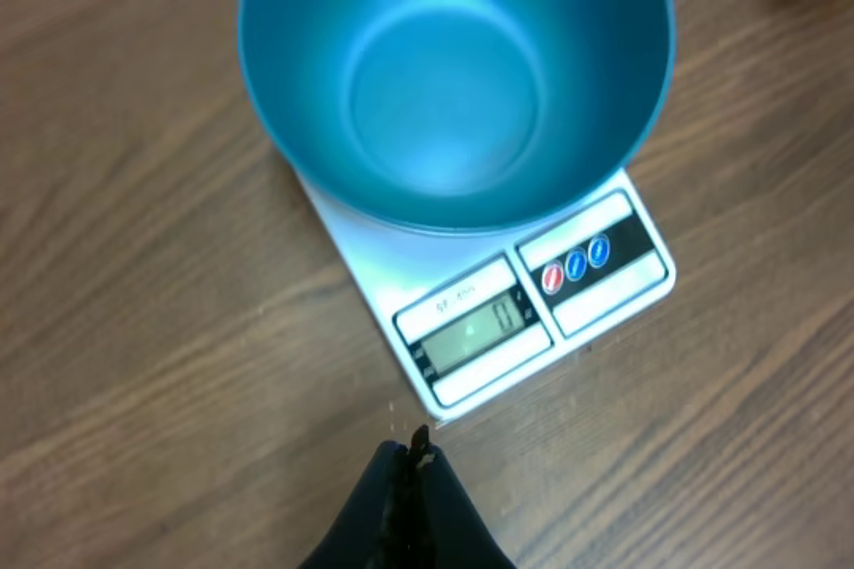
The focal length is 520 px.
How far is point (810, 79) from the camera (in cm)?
30.5
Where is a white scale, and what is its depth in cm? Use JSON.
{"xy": [494, 301], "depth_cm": 26.3}
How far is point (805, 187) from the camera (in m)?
0.296
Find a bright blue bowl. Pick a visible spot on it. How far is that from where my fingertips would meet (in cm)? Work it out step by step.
Where the fingertips would meet: at (410, 467), depth ≈ 9.5 cm
Bright blue bowl: at (457, 111), depth ≈ 25.5 cm
Ahead = object depth - fingertip depth = 25.5 - 9.5 = 16.0 cm
Right of the fingertips ≈ 2.2 cm
Down from the fingertips ≈ -12.0 cm
Total distance = sqrt(ahead^2 + right^2 + down^2) = sqrt(16.0^2 + 2.2^2 + (-12.0)^2) = 20.1 cm
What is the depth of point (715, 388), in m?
0.279
